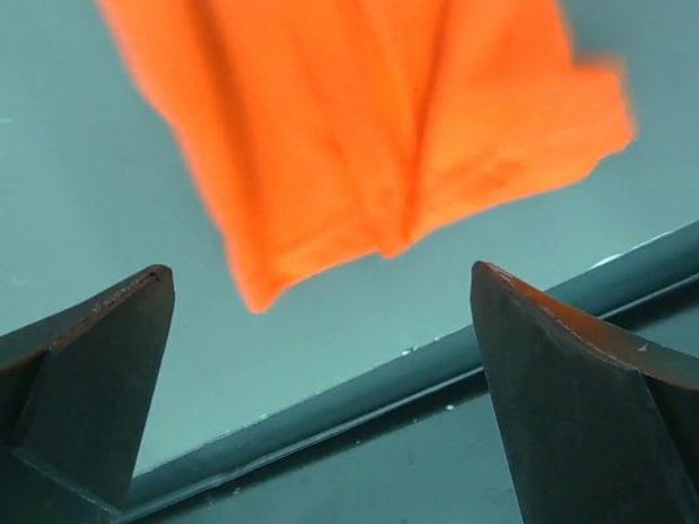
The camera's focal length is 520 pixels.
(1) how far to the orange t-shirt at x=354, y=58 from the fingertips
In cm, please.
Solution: 9.2
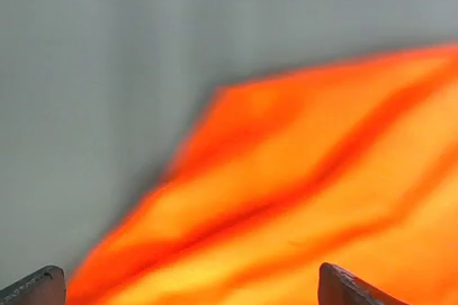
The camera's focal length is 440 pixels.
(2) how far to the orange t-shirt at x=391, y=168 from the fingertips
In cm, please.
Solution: 16.4
